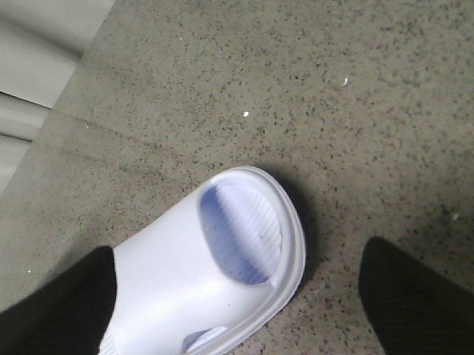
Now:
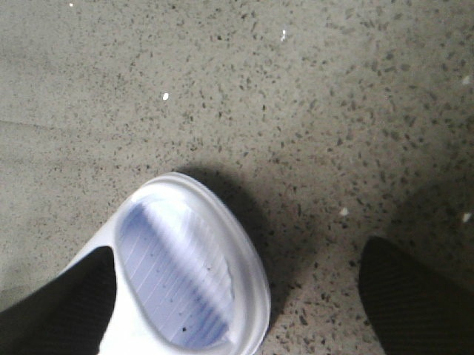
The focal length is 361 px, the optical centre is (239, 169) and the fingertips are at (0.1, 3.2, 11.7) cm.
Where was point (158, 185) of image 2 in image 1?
[234, 171]
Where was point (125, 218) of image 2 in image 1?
[204, 193]
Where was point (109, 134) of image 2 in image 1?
[193, 137]
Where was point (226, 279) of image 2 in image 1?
[276, 241]
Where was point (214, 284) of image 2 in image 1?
[264, 248]
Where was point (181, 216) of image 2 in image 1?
[247, 197]
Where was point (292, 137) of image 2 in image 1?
[340, 152]
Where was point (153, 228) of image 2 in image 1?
[222, 205]
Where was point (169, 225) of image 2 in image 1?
[235, 205]
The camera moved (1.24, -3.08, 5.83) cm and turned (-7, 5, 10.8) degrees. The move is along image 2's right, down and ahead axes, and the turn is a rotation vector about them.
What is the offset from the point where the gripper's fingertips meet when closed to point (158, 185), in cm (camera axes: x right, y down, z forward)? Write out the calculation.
Match in image 1: (234, 171)
Lens distortion: small
Corrected for the turn = (234, 171) rotated by (7, -5, -10.8) degrees = (199, 131)
Disparity in y = 131 - 185 = -54 px
Pixels from centre = 131 - 169 = -38 px
Depth = (focal length * move down - pixels from centre * move ahead) / disparity = (361 * (-3.08) - (-38) * 5.83) / (-54) = (-1111.88 - (-221.54)) / (-54) = -890.34 / (-54) = 16.5 cm
Right of the camera = (x - centre x) * depth / focal length = (158 - 239) * 16.5 / 361 = -3.7 cm
Down from the camera = (y - centre y) * depth / focal length = (185 - 169) * 16.5 / 361 = 0.7 cm
Offset = (right, down, depth) - fingertips = (-3.7, 0.7, 16.5) - (0.1, 3.2, 11.7) = (-3.8, -2.5, 4.8) cm
Between the fingers? no
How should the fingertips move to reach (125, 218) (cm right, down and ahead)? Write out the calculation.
Match in image 1: (204, 193)
Lens distortion: small
Corrected for the turn = (204, 193) rotated by (7, -5, -10.8) degrees = (173, 158)
Disparity in y = 158 - 218 = -60 px
Pixels from centre = 158 - 169 = -11 px
Depth = (focal length * move down - pixels from centre * move ahead) / disparity = (361 * (-3.08) - (-11) * 5.83) / (-60) = (-1111.88 - (-64.13)) / (-60) = -1047.75 / (-60) = 17.5 cm
Right of the camera = (x - centre x) * depth / focal length = (125 - 239) * 17.5 / 361 = -5.5 cm
Down from the camera = (y - centre y) * depth / focal length = (218 - 169) * 17.5 / 361 = 2.4 cm
Offset = (right, down, depth) - fingertips = (-5.5, 2.4, 17.5) - (0.1, 3.2, 11.7) = (-5.6, -0.8, 5.8) cm
Between the fingers? no
